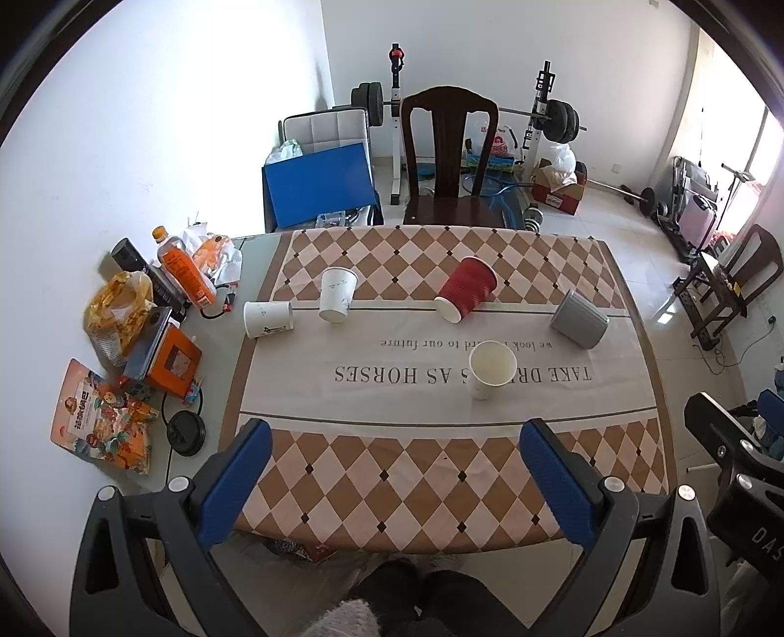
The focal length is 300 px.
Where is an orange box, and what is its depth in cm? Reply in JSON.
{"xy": [564, 197], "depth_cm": 185.2}
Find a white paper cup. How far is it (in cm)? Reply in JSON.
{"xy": [491, 361], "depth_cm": 44.9}
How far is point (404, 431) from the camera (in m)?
0.473
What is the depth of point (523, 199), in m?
1.993
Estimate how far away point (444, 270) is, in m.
0.649
